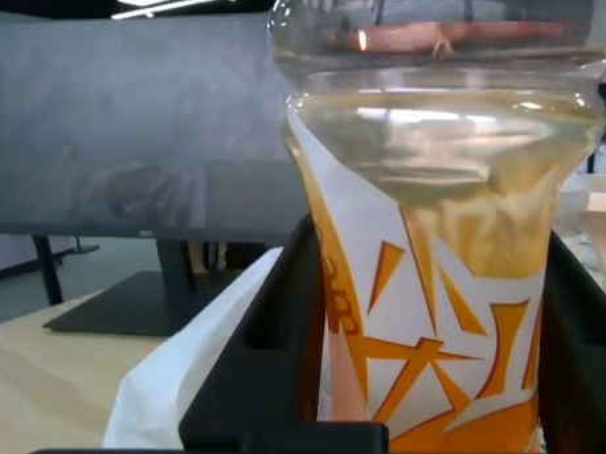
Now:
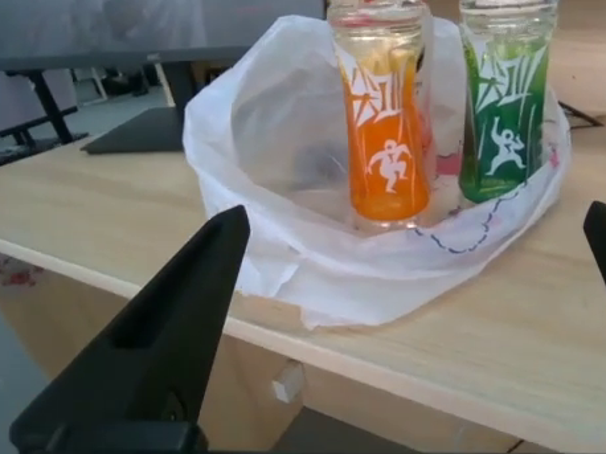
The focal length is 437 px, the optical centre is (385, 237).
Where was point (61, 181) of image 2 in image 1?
[0, 375]
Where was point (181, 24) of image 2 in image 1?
[181, 205]
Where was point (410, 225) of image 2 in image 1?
out of view
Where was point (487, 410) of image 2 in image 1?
out of view
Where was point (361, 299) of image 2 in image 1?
out of view
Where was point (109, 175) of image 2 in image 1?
[60, 369]
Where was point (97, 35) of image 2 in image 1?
[93, 207]
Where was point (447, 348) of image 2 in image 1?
out of view
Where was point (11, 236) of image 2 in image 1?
out of view
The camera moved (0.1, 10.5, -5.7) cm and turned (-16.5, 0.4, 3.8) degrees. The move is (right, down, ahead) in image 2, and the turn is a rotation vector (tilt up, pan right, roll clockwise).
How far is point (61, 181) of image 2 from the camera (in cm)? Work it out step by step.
In image 1: (0, 375)
Lens distortion: small
With the camera's turn undone = (0, 375) rotated by (16.5, -0.4, -3.8) degrees = (21, 269)
Disparity in y = 269 - 181 = 88 px
Pixels from centre = 269 - 237 = 32 px
Depth = (focal length * move down - pixels from centre * move ahead) / disparity = (437 * 10.5 - 32 * (-5.7)) / 88 = (4588.5 - (-182.4)) / 88 = 4770.9 / 88 = 54.2 cm
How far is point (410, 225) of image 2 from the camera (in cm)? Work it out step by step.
In image 1: out of view, so can't triangulate
Depth by eye: about 35.8 cm
